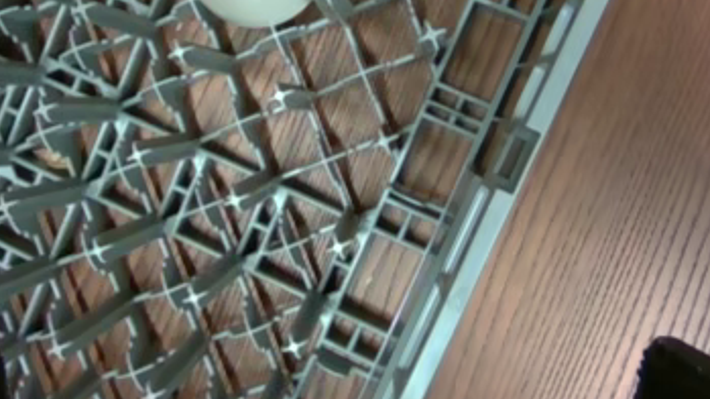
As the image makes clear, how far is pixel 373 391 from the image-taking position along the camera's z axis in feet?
1.297

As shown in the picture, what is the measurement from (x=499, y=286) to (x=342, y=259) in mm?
94

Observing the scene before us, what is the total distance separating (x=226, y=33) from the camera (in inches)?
15.09

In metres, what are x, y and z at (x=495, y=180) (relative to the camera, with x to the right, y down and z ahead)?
(0.062, -0.009, 0.296)

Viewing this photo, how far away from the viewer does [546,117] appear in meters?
0.286

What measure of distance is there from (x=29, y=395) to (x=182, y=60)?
0.776 ft

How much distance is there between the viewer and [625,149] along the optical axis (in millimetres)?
383

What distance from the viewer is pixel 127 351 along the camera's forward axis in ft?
1.355

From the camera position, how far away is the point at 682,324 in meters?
0.395

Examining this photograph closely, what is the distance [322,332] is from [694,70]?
258 millimetres

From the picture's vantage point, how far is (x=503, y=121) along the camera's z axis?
380 mm

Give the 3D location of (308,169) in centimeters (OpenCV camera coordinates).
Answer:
(-2.8, -1.8, 39.1)

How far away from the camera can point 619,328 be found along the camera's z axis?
0.398 metres

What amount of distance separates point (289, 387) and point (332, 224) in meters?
0.101

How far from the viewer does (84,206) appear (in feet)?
1.295

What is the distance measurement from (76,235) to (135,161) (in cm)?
6.7

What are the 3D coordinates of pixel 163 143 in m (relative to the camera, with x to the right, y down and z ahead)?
(-0.113, -0.033, 0.382)

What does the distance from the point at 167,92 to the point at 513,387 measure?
26.9 centimetres
